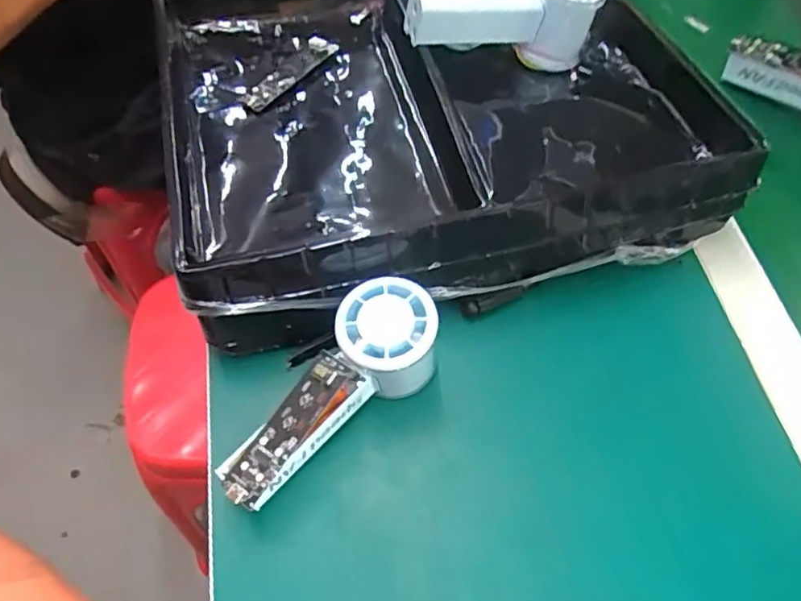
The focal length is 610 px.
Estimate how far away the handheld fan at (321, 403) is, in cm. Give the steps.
Opposite edges: (420, 285), (252, 511)
Real span ≈ 16.3 cm
Span in pixels = √((420 − 252)² + (511 − 285)²) = 282 px
Distance = focal length × real span / span in pixels = 610 × 16.3 / 282 = 35.3 cm
